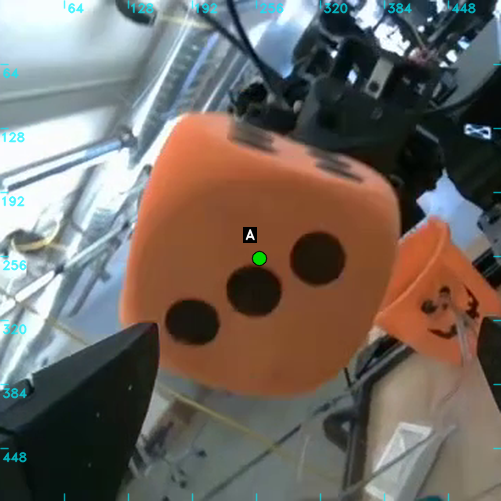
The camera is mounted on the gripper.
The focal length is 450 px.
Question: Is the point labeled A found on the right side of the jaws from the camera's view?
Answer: No

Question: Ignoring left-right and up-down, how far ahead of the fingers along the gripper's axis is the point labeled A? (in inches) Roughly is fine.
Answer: ~1 in

